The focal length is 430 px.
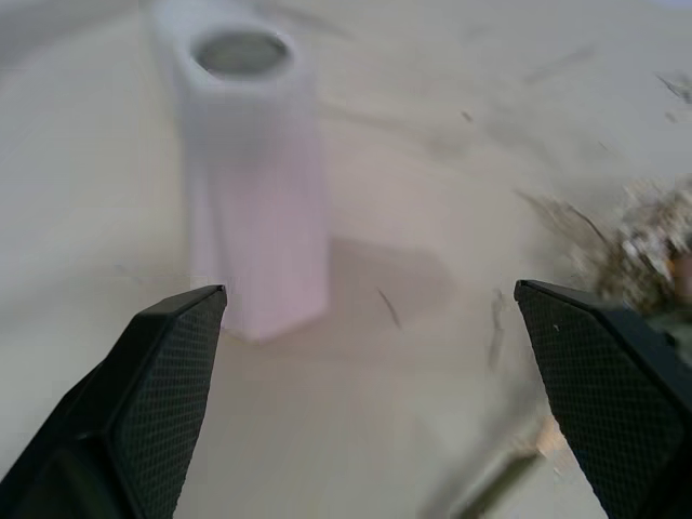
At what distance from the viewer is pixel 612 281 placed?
231 millimetres

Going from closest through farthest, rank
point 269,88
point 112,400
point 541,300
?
point 112,400
point 541,300
point 269,88

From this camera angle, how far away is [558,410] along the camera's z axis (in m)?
0.085

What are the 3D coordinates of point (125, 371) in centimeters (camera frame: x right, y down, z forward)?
(-3.2, 1.7, 6.4)

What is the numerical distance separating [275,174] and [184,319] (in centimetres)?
9.5

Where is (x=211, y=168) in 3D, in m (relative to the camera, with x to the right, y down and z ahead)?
(-0.047, -0.033, 0.159)

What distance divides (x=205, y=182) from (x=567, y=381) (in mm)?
137

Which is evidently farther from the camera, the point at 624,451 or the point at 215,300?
the point at 215,300

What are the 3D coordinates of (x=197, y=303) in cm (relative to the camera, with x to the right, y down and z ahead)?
(-2.8, 0.9, 8.5)

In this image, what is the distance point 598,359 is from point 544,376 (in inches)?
0.83

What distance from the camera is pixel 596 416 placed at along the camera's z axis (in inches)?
2.87

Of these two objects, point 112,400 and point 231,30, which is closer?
point 112,400

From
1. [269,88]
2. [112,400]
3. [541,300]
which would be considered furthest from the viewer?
[269,88]

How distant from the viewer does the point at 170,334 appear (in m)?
0.072

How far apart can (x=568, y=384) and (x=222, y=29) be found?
158 millimetres

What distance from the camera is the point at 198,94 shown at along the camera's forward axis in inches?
5.50

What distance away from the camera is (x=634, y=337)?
6.8 centimetres

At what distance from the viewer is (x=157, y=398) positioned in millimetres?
66

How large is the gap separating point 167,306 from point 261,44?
0.388 feet

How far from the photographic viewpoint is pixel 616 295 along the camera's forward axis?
0.216 meters

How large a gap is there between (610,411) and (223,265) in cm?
16.1

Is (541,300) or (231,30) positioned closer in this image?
(541,300)

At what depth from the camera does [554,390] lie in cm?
8.7
